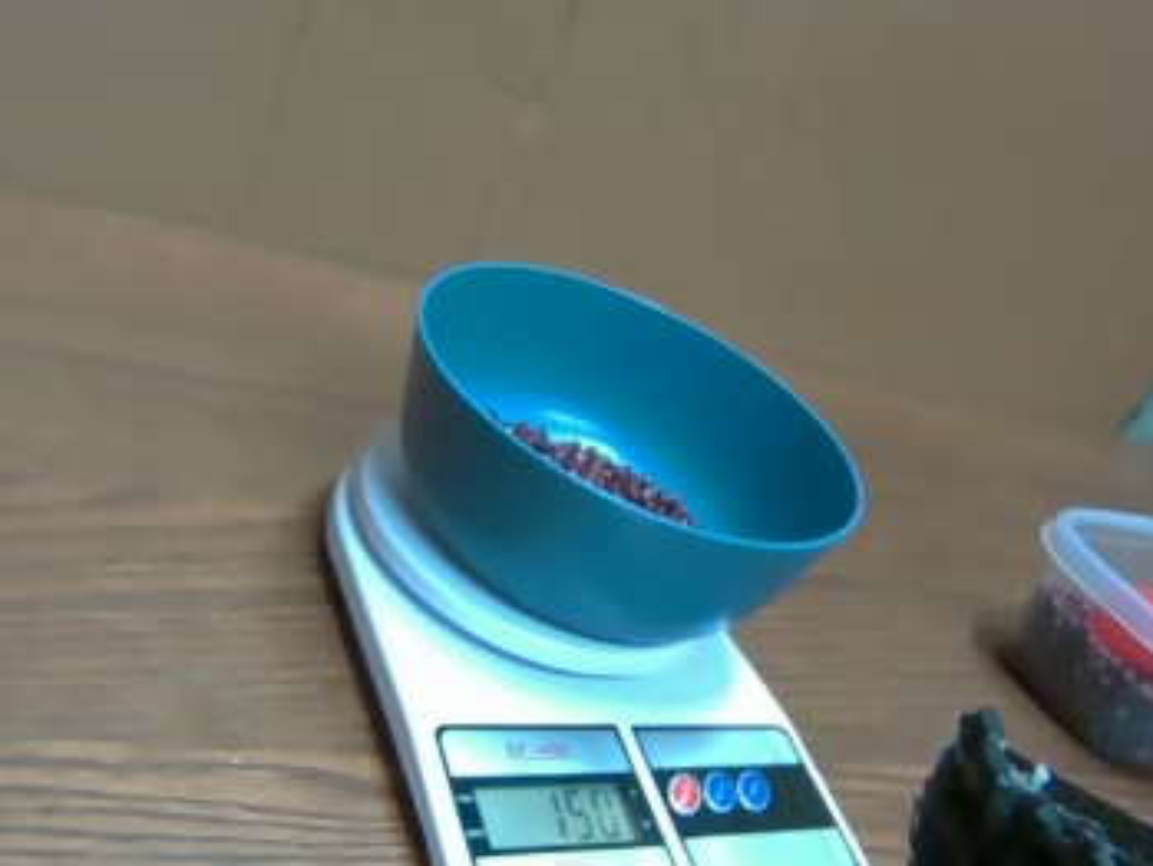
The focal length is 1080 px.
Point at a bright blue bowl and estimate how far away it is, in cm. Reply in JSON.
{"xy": [550, 352], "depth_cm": 44.7}
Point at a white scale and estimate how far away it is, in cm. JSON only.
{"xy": [626, 804], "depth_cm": 32.5}
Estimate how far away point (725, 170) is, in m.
0.696
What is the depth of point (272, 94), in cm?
58.6
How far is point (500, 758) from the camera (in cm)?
31.8
